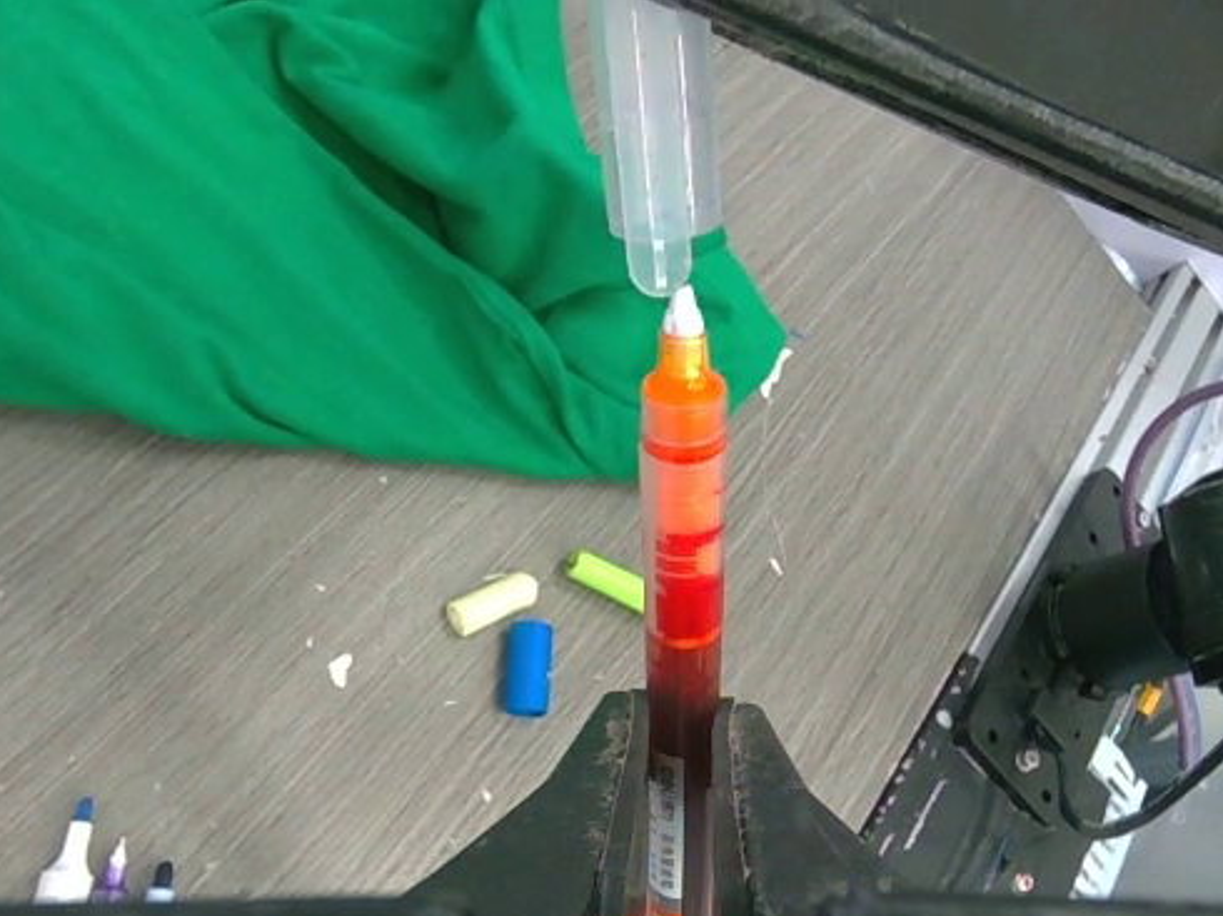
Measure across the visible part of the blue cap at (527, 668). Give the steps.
Physical span ~ 3.2 cm
Endpoints: (525, 714), (530, 619)
Apparent span = sqrt((530 - 525)**2 + (714 - 619)**2) = 95 px
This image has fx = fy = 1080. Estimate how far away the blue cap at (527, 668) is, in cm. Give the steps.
Depth = focal length * physical span / apparent span = 1080 * 3.2 / 95 = 36.4 cm
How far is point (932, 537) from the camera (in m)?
0.503
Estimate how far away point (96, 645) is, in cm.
30.7
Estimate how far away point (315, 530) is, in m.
0.350
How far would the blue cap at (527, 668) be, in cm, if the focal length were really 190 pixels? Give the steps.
Depth = focal length * physical span / apparent span = 190 * 3.2 / 95 = 6.4 cm
